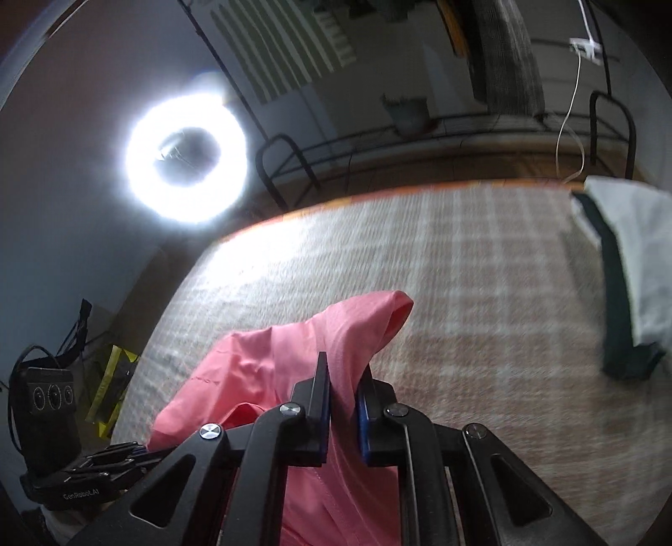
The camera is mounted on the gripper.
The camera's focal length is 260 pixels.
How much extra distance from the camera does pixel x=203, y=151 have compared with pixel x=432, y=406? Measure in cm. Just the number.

23.5

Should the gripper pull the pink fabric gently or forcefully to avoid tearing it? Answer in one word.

Gently

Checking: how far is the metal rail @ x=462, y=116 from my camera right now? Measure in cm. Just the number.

71.9

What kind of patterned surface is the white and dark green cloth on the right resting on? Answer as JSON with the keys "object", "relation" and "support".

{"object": "white and dark green cloth", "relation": "on", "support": "checked cloth-covered surface"}

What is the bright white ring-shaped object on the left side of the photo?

A ring light

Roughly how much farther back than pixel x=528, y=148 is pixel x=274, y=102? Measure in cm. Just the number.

31.2

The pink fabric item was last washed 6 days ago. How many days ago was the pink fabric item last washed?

The pink fabric item was last washed 6 days ago.

